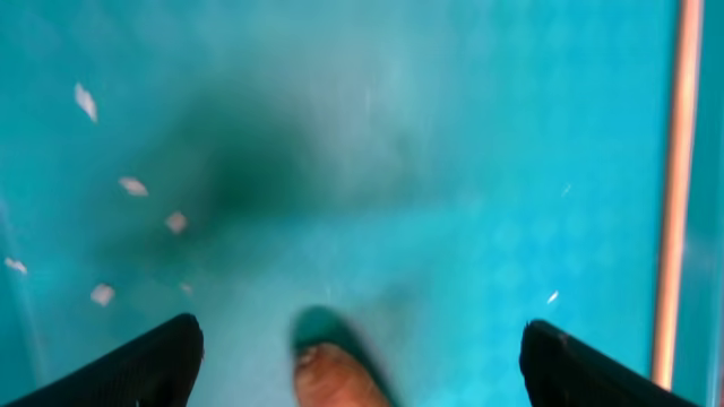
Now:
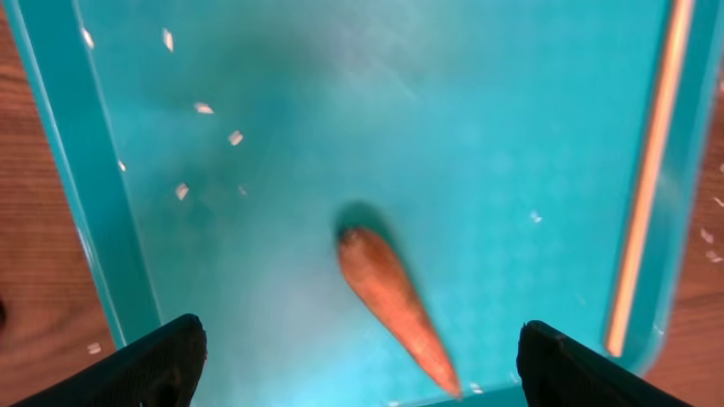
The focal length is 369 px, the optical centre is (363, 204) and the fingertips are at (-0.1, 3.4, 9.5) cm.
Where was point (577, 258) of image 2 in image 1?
[604, 337]
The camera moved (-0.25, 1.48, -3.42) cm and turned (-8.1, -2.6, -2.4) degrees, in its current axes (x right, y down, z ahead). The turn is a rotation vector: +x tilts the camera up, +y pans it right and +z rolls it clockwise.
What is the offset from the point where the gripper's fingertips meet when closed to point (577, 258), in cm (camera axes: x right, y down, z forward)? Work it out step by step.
Match in image 1: (604, 337)
Lens distortion: small
With the camera's turn undone = (604, 337) rotated by (8.1, 2.6, 2.4) degrees = (613, 294)
Shift in x = 613 − 577 = 36 px
Pixels from centre = 613 − 363 = 250 px
Depth = (focal length × move right − pixels from centre × move ahead) ÷ shift = (369 × (-0.25) − 250 × (-3.42)) ÷ 36 = (-92.25 − (-855)) ÷ 36 = 762.75 ÷ 36 = 21.2 cm
Right of the camera = (x − centre x) × depth ÷ focal length = (577 − 363) × 21.2 ÷ 369 = 12.3 cm
Down from the camera = (y − centre y) × depth ÷ focal length = (258 − 204) × 21.2 ÷ 369 = 3.1 cm
From the fingertips = (right, down, depth) − fingertips = (12.3, 3.1, 21.2) − (-0.1, 3.4, 9.5) = (12.4, -0.3, 11.7) cm
Between the fingers? no
